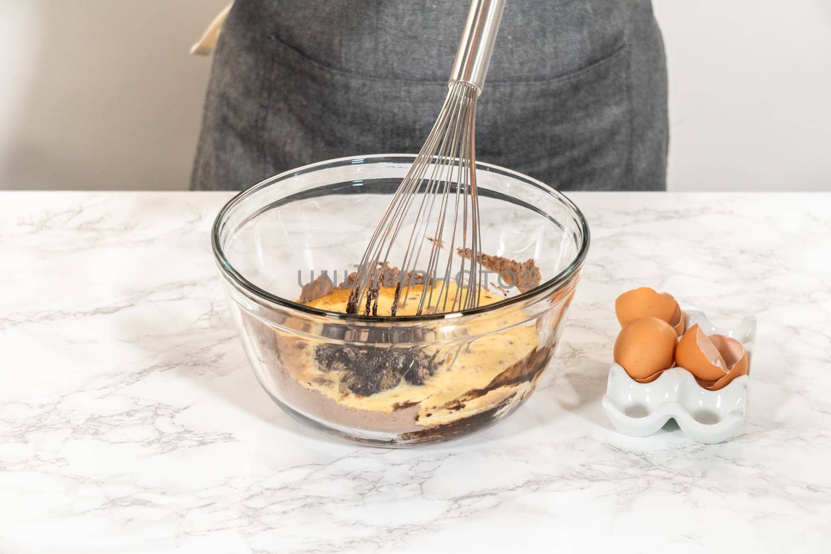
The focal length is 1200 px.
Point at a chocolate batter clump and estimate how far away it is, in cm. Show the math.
Position in the image: (375, 366)
Opposite edges: (318, 364), (434, 369)
Apparent size = sqrt((434 - 318)^2 + (369 - 364)^2) = 116 px
Physical size: about 7.8 cm
Depth = focal length * physical size / apparent size = 1200 * 7.8 / 116 = 80.7 cm
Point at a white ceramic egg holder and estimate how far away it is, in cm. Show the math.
Position in the image: (682, 394)
Opposite edges: (609, 419), (750, 363)
Apparent size = sqrt((750 - 609)^2 + (419 - 363)^2) = 152 px
Physical size: about 10.7 cm
Depth = focal length * physical size / apparent size = 1200 * 10.7 / 152 = 84.5 cm
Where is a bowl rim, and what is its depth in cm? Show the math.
Position in the image: (440, 316)
Opposite edges: (211, 243), (587, 250)
Apparent size = sqrt((587 - 211)^2 + (250 - 243)^2) = 376 px
Physical size: about 25.6 cm
Depth = focal length * physical size / apparent size = 1200 * 25.6 / 376 = 81.7 cm
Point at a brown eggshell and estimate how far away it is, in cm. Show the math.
Position in the image: (646, 347)
Opposite edges: (623, 367), (670, 326)
Apparent size = sqrt((670 - 623)^2 + (367 - 326)^2) = 62 px
Physical size: about 4.4 cm
Depth = focal length * physical size / apparent size = 1200 * 4.4 / 62 = 85.2 cm
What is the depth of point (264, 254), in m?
0.948
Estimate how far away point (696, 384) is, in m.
0.844
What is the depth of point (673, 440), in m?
0.853
